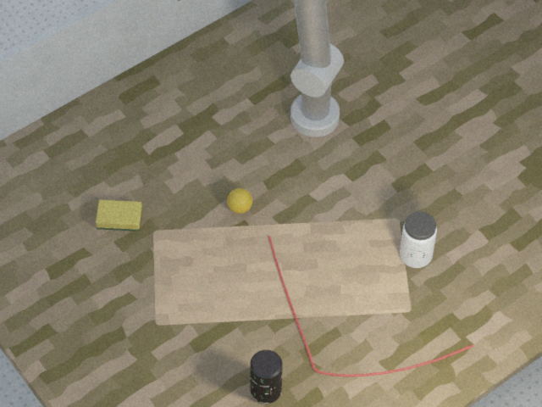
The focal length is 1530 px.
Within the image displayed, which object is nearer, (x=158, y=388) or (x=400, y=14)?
(x=158, y=388)

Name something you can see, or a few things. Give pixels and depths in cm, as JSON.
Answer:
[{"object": "sponge", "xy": [118, 215], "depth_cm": 342.5}, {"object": "jar", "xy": [417, 239], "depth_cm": 329.1}]

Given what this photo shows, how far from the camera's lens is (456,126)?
142.03 inches

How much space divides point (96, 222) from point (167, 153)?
0.260 metres

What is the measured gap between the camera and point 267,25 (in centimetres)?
378.0

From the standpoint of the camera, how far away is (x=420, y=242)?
10.814 feet

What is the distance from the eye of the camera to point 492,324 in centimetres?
330.8

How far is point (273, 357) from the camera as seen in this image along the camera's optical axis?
3121 mm

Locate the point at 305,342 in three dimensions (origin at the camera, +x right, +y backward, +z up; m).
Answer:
(0.073, -3.274, -0.296)

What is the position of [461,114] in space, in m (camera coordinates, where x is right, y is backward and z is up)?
(0.453, -3.629, 0.212)

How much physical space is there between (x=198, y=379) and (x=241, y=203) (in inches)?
16.87

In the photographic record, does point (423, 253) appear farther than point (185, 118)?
No

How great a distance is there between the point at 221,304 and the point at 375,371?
0.367 metres

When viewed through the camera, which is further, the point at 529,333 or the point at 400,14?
the point at 400,14

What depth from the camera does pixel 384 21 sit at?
149.17 inches

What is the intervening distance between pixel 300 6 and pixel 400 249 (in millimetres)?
582

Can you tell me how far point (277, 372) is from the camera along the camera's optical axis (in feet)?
10.182

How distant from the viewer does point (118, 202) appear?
3.446m
